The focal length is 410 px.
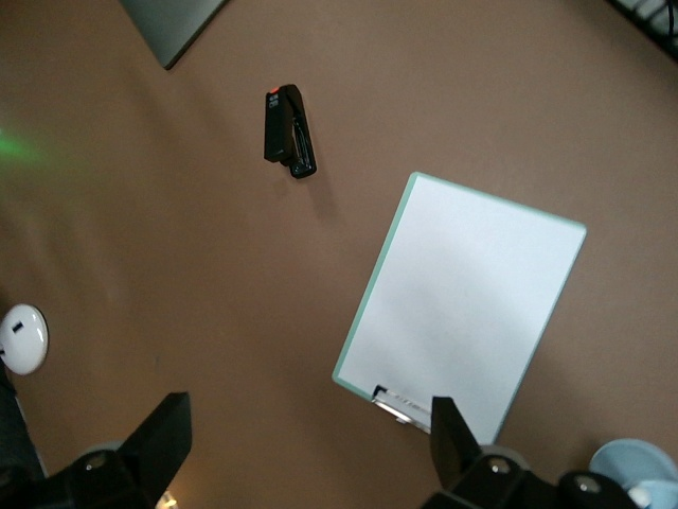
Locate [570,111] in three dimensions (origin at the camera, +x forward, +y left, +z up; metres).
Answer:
(0.483, -0.272, 0.172)

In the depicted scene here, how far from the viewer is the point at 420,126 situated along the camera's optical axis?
550 mm

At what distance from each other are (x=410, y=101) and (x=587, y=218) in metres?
0.27

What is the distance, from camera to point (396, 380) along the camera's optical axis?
1.777 feet

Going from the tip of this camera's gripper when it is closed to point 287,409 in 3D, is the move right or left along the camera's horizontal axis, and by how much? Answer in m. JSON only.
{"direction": "left", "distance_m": 0.069}

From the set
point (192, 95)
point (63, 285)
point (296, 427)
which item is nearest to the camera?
point (296, 427)

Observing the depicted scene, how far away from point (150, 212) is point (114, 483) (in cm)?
69.8

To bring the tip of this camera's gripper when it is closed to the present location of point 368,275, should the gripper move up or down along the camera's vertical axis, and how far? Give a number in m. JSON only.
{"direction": "up", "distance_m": 0.034}

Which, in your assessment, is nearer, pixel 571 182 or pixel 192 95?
pixel 571 182

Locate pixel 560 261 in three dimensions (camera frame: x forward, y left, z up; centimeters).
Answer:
(47.7, -25.7, -0.6)

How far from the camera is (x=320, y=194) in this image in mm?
600

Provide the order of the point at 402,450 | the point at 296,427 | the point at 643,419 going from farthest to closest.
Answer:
the point at 296,427, the point at 402,450, the point at 643,419

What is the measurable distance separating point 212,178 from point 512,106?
462 millimetres

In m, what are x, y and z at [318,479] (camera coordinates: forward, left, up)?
(0.579, 0.033, -0.317)

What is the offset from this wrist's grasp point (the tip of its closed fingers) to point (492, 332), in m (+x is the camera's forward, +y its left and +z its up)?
(0.337, -0.195, -0.034)

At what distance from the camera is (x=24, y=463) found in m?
0.78

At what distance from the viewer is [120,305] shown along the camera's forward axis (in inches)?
29.11

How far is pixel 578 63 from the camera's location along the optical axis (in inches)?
18.99

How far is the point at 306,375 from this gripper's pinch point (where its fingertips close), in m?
0.45

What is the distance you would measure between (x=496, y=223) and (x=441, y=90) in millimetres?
192

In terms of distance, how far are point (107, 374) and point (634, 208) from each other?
851 millimetres

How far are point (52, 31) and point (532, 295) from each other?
1.05 m

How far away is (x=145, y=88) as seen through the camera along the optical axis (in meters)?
0.74

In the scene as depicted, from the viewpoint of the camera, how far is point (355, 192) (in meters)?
0.58

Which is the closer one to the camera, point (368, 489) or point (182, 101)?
point (368, 489)

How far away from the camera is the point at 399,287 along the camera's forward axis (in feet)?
1.79

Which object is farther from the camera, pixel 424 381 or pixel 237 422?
pixel 237 422
